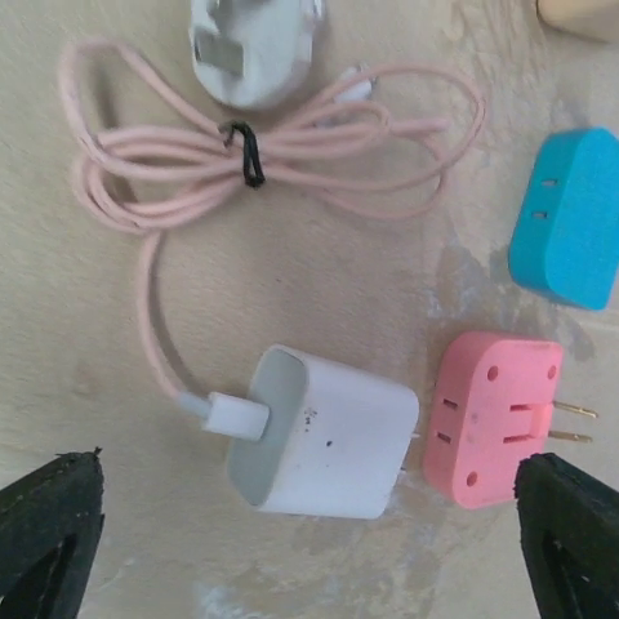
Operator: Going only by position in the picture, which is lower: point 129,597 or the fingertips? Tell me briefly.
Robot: Point 129,597 is lower in the picture.
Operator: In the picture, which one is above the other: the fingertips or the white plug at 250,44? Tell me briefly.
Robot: The white plug at 250,44 appears above the fingertips in the picture.
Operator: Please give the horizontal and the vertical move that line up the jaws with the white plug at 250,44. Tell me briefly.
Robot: Move the gripper 13mm left and 75mm up.
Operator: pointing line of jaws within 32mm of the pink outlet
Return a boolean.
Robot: false
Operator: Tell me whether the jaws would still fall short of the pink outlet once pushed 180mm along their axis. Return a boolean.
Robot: false
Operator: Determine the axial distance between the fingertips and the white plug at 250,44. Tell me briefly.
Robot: 51mm forward.
